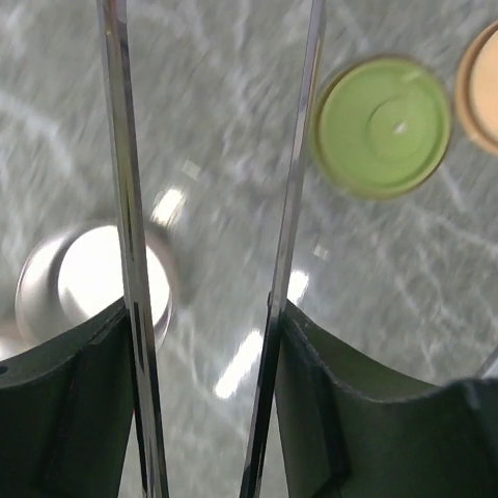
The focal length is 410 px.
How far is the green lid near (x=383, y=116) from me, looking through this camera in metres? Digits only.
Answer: 0.326
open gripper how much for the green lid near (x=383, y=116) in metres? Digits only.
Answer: 0.109
